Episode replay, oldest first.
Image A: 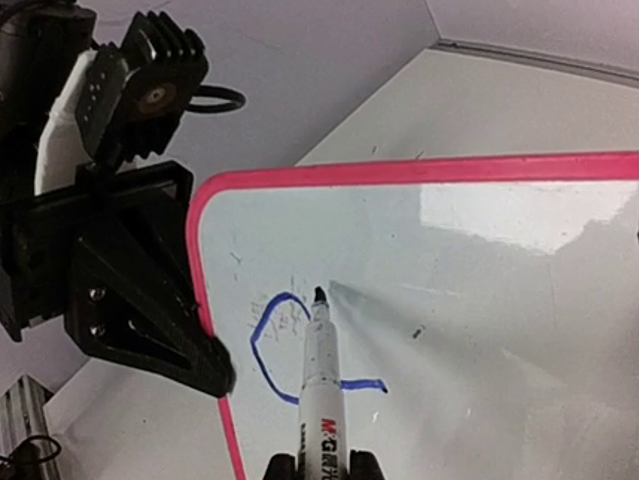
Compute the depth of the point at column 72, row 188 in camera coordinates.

That's 0.197 m.

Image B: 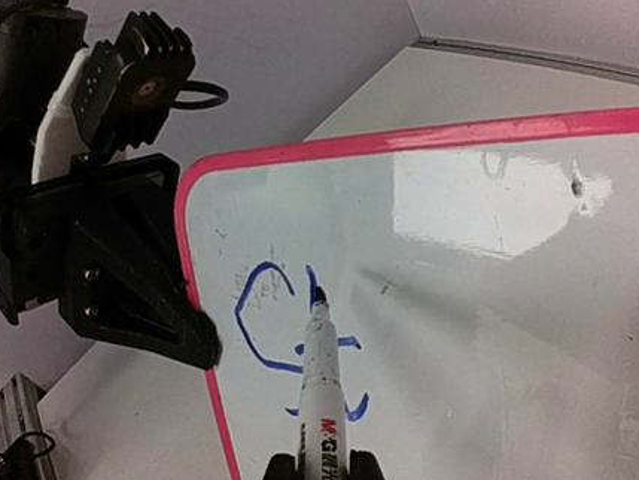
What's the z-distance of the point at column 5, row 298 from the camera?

It's 0.204 m away.

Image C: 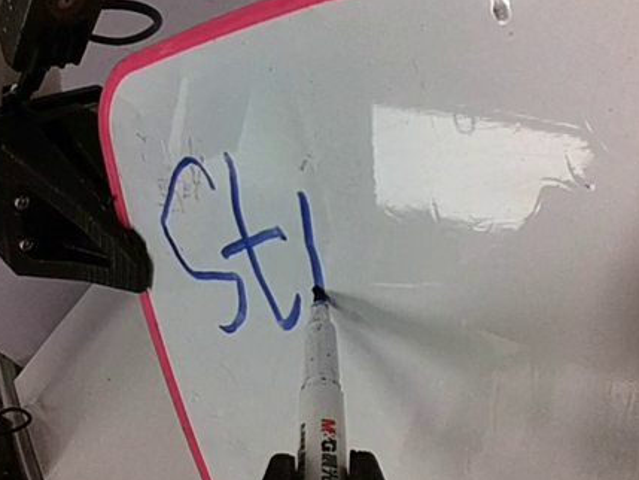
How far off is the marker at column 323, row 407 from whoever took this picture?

0.107 m.

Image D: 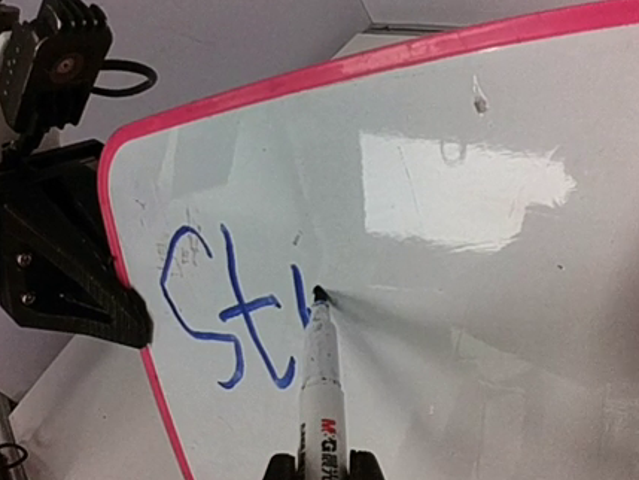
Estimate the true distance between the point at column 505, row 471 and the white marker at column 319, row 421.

Straight line: 0.060 m.

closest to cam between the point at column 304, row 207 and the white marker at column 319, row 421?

The white marker at column 319, row 421 is nearer the lens.

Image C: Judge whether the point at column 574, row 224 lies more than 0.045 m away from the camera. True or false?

true

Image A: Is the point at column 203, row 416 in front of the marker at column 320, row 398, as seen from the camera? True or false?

false

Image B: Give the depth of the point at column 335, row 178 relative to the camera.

0.147 m.

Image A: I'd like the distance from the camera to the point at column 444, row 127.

Roughly 0.560 m from the viewpoint.

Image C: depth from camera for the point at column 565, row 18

Approximately 0.086 m.

